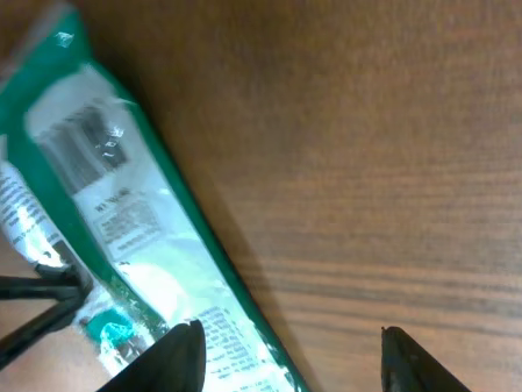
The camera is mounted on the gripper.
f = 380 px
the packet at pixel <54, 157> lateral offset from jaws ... left 0.116 m
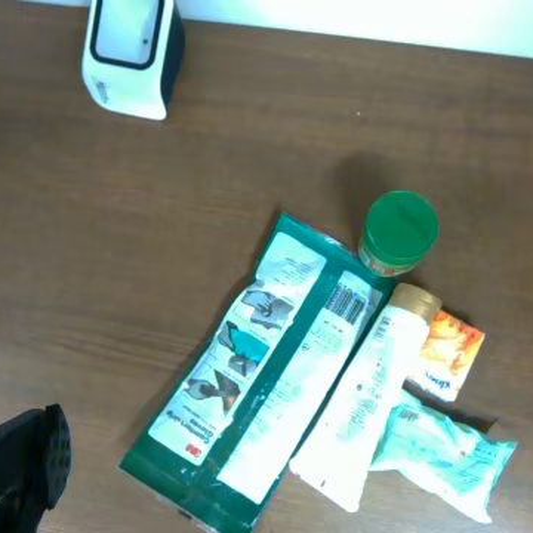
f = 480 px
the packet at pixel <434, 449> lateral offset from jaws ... right 0.126 m
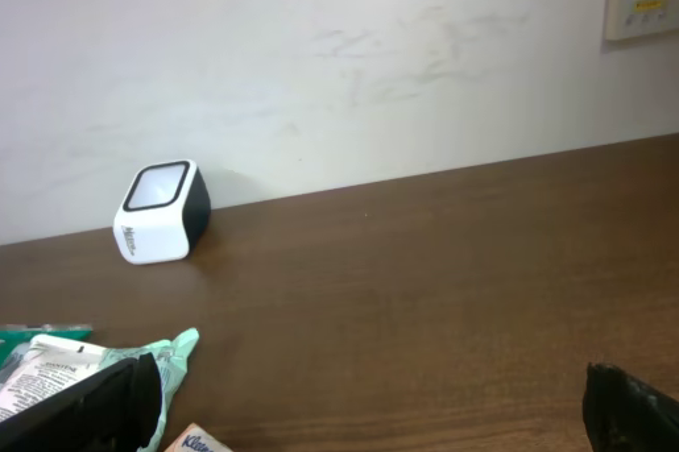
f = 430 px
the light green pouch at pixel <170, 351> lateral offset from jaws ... left 0.161 m
